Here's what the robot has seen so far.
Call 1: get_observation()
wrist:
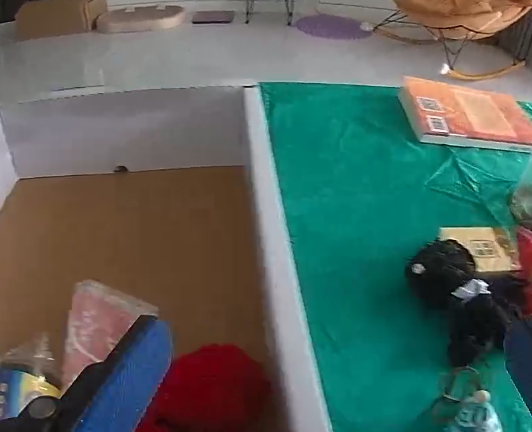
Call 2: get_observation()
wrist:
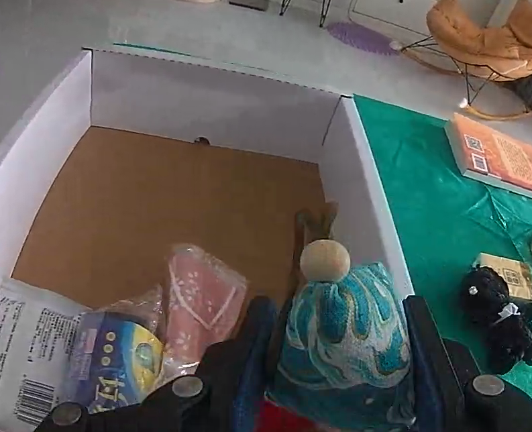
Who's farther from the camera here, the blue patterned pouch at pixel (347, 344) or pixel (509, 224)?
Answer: Pixel (509, 224).
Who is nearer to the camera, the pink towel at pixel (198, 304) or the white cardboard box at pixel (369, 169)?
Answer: The pink towel.
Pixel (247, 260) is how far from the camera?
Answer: 37.2 cm.
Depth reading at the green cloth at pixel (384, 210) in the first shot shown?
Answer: 40.8 cm.
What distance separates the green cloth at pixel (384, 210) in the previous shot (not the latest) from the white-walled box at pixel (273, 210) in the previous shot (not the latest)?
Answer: 18.7 cm.
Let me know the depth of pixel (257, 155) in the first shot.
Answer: 30.5 cm.
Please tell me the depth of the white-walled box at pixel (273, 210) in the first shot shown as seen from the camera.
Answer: 26.1 cm.
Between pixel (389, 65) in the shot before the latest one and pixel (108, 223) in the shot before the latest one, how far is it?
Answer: 196.8 cm.
